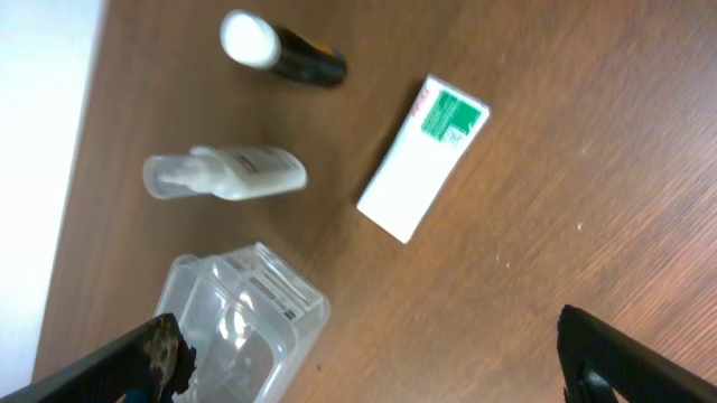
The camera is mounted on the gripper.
Check whether the distance from the camera to the surface at 322,116 exceeds 26 inches. Reply YES or NO.
NO
Under 20 inches from the camera, the surface at 518,274? Reply YES or NO.
YES
From where the camera stands, is the surface at 682,44 or the surface at 40,212 closer?
the surface at 682,44
Need depth of the surface at 685,109 from the camera.
9.0 inches
Measure the straight-line distance from the surface at 40,212 to the surface at 685,109.
30.3 inches
Figure out whether the surface at 350,367 or the surface at 514,299 is nearer the camera.
the surface at 514,299
Determine the distance from the surface at 682,44 to the surface at 350,367.
14.7 inches
The surface at 518,274 and the surface at 322,116: distance?
8.6 inches
